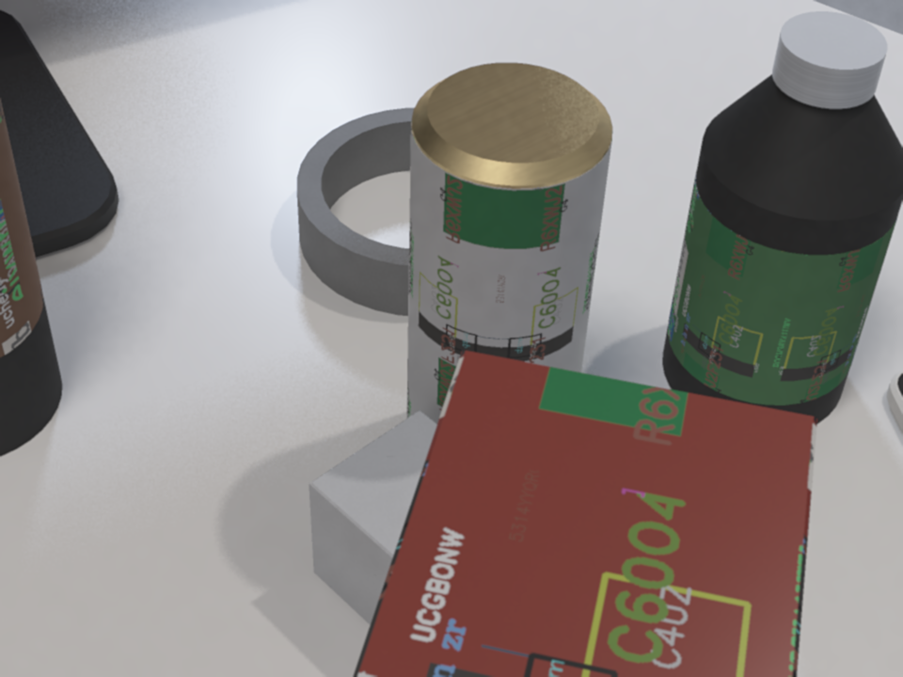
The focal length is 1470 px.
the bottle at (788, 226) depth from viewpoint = 42 cm
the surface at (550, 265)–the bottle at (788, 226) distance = 8 cm
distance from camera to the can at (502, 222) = 38 cm
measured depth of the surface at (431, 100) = 39 cm
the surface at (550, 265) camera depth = 39 cm
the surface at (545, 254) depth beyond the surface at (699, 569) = 16 cm
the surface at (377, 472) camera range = 41 cm
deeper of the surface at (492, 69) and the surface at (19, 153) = the surface at (19, 153)
